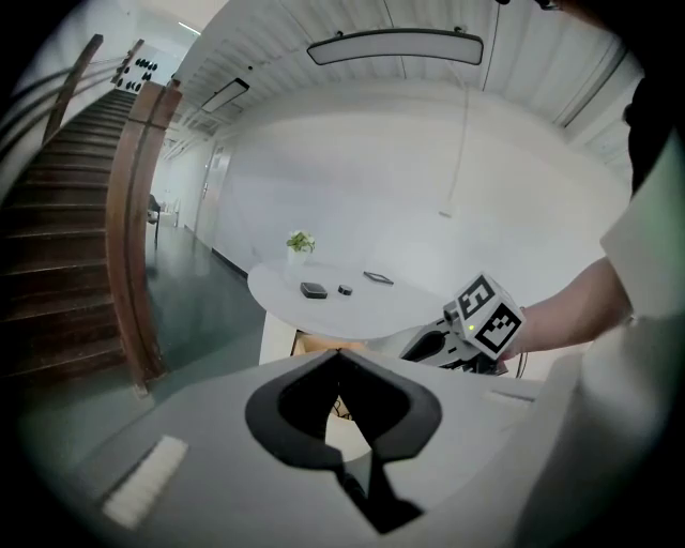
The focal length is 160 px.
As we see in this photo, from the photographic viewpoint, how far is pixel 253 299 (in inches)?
65.51

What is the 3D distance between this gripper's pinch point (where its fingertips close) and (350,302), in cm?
38.8

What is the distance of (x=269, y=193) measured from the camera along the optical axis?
1691 mm

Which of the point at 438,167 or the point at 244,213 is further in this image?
the point at 244,213

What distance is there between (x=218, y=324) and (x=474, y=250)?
2072mm

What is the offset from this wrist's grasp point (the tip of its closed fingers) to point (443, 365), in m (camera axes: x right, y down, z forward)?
(0.131, 0.072, 0.067)

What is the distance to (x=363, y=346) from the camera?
518mm

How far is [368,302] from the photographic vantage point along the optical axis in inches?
21.29

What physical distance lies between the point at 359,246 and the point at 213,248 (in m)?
2.598

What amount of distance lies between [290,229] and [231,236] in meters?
1.188

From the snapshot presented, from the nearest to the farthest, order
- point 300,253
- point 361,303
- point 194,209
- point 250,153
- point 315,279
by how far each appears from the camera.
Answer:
point 361,303 < point 315,279 < point 300,253 < point 250,153 < point 194,209

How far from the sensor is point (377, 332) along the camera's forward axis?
37.1 cm

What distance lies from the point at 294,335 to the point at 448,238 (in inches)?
45.30

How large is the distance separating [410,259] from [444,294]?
36.4cm

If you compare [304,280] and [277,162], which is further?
[277,162]

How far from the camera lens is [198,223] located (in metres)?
2.678

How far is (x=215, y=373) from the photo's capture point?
77.7cm

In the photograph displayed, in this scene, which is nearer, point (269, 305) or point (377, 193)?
point (269, 305)

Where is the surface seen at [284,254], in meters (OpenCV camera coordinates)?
(-0.587, -0.188, 1.650)

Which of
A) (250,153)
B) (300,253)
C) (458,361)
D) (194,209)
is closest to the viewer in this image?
(458,361)

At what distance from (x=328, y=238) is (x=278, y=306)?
3.734 feet

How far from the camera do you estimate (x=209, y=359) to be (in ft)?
2.762

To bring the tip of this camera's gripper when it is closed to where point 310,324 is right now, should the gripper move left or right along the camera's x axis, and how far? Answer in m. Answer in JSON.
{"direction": "left", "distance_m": 0.067}

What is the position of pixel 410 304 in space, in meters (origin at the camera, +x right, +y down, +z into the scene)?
(0.307, 0.142, 0.661)

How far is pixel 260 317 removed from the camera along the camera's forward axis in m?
1.442

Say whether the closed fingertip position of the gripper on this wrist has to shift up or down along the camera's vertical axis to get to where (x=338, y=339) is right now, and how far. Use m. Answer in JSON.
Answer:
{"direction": "down", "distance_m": 0.084}

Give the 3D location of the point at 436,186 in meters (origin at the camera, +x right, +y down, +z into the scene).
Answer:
(0.710, -0.629, 1.005)
